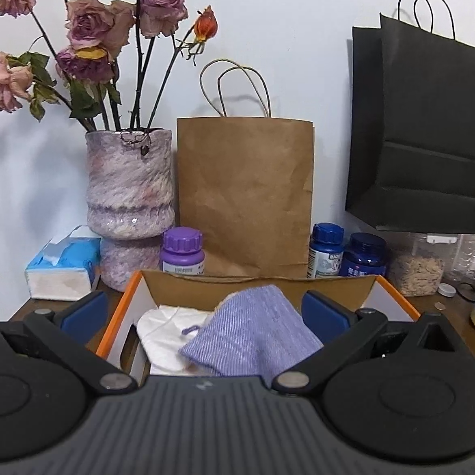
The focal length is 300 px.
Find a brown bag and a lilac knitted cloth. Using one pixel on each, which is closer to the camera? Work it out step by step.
Brown bag: pixel (244, 171), depth ~ 42.3 cm
Lilac knitted cloth: pixel (255, 334), depth ~ 21.7 cm
Comparison: 21.7 < 42.3
Closer to the camera: lilac knitted cloth
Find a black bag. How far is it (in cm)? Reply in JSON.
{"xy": [425, 92], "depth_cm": 33.5}
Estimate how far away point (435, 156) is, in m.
0.355
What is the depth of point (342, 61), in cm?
42.6
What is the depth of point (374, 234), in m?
0.497
